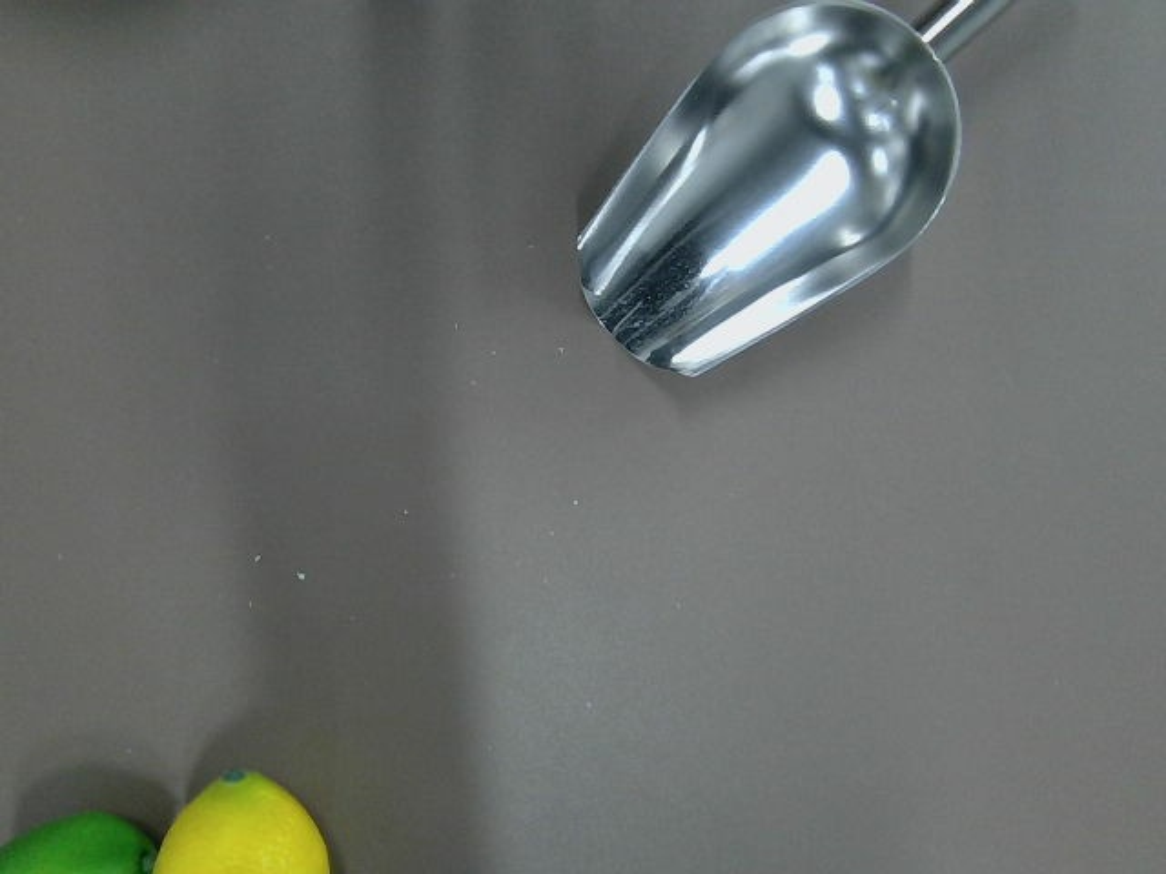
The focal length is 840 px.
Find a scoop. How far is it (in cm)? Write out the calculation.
Position in the image: (784, 175)
Edges: (707, 66), (897, 255)
Size in the image = sqrt((897 - 707)^2 + (255 - 66)^2) = 268 px
Physical size ≈ 9.6 cm
Depth = focal length * physical size / size in the image = 840 * 9.6 / 268 = 30.1 cm
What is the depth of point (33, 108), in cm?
33.3
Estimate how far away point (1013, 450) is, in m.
0.34
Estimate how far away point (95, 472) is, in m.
0.35
